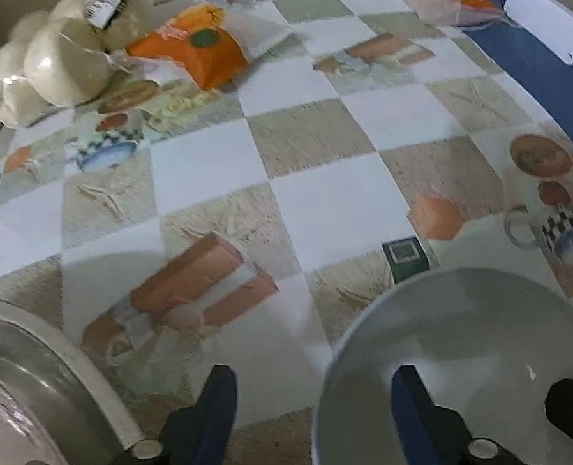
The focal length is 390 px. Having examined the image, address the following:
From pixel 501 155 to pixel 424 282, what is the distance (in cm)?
14.5

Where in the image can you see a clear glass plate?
(472, 341)

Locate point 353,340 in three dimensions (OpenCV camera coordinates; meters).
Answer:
(0.022, 0.036, 0.127)

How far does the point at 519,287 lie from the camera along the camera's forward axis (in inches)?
5.11

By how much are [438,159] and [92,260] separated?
212 mm

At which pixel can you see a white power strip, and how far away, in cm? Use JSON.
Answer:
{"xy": [555, 22], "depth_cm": 29.0}

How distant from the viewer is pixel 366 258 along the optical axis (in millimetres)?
191

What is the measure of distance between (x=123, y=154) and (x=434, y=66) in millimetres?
243

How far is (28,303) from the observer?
0.192 m

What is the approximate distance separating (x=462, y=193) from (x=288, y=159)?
0.103 meters

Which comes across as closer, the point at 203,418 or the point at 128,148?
the point at 203,418

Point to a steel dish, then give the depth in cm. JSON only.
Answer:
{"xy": [13, 341], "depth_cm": 12.3}

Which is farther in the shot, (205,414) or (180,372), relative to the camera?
(180,372)

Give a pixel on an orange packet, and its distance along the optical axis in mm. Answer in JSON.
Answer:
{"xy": [198, 48], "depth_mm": 253}

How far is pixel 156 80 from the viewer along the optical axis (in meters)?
0.292

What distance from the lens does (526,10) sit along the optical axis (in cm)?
31.9

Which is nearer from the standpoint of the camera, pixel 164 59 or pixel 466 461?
pixel 466 461

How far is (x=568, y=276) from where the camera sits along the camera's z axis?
17.7 cm

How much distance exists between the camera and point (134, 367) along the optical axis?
17.0 cm

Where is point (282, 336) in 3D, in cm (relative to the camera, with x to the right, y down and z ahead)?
(-0.2, 4.7, 17.3)

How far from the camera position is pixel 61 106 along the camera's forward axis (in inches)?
11.45
